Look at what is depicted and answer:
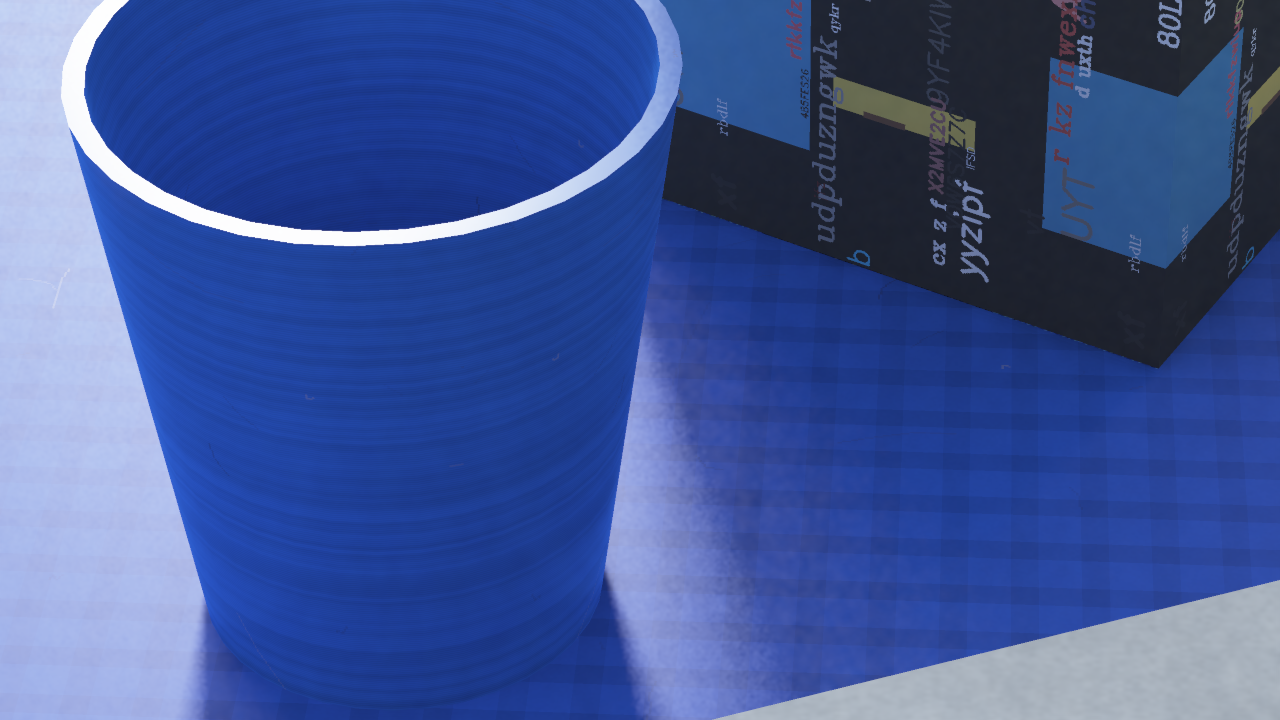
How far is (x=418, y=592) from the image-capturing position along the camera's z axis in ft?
1.93

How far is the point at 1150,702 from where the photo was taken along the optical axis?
30.7cm

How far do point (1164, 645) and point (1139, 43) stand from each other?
33.1cm

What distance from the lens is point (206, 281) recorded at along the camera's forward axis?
1.821 feet

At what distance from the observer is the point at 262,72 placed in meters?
0.61

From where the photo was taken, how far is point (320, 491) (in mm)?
576

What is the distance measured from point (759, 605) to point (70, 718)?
9.9 cm

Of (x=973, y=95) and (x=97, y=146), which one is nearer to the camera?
(x=97, y=146)

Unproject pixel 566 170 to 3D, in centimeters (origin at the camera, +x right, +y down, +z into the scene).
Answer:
(-1.0, -2.7, 61.4)

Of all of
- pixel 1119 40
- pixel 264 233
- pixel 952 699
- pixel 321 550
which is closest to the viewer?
pixel 952 699

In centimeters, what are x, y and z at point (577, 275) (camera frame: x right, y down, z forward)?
(-0.8, -1.1, 56.2)

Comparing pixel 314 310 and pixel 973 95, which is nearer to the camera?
pixel 314 310

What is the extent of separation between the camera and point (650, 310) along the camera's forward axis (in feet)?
2.23

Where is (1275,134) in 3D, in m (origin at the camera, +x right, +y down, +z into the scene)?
(0.099, -0.035, 0.678)

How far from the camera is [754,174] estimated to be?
2.264 ft

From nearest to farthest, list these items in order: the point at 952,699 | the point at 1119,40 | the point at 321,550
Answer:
the point at 952,699
the point at 321,550
the point at 1119,40

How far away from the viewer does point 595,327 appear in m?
0.57

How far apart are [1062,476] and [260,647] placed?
0.12 metres

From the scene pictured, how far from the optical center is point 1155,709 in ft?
1.01

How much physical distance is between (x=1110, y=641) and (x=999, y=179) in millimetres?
354

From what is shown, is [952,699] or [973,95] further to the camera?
[973,95]

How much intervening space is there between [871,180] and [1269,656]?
0.37m
